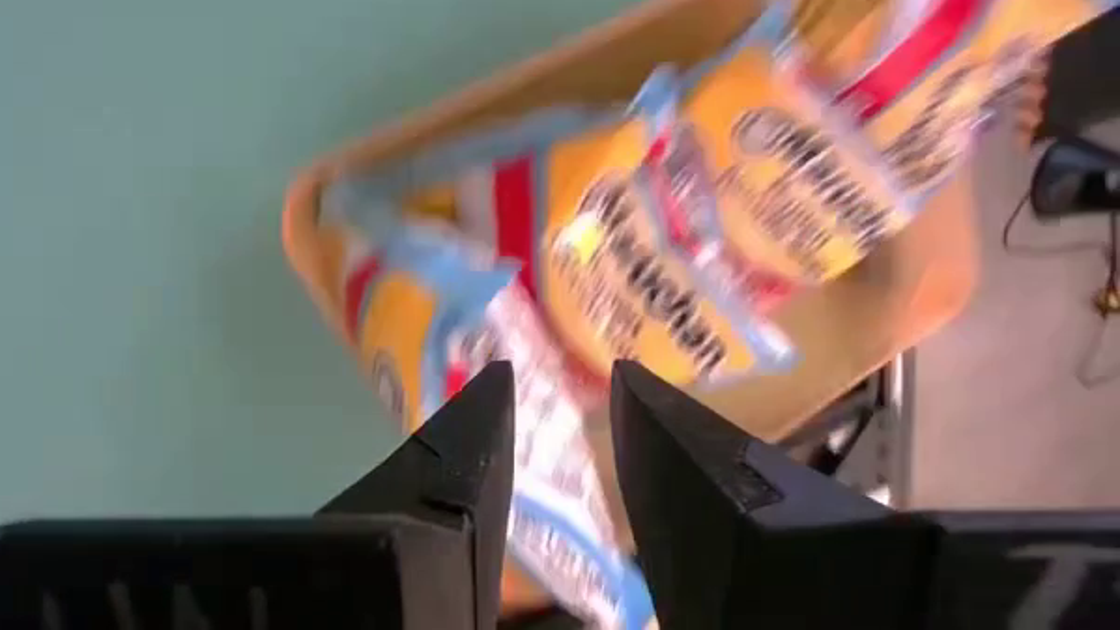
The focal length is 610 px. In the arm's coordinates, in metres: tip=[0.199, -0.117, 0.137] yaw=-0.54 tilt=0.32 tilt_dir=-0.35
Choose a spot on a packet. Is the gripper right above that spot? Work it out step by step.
Packet: pixel (432, 301)
Where the gripper would land: (469, 278)
Error right in the picture ≈ -0.011 m
Error up in the picture ≈ -0.007 m
Picture right, in the arm's axes = (cos(yaw), sin(yaw)) = (cos(-0.54), sin(-0.54)) = (0.858, -0.514)
Picture up, in the arm's axes = (-sin(yaw), cos(yaw)) = (0.514, 0.858)
Move = error right × picture right + error up × picture up = -0.011 × (0.858, -0.514) + (-0.007) × (0.514, 0.858) = (-0.013, 0.000) m
Goal = tip + move = (0.199, -0.117) + (-0.013, 0.000) = (0.186, -0.117) m
Length of the move = √((-0.013)² + 0.000²) = 0.013 m
Lined up (within 0.02 m)? 0.013 < 0.02, so yes
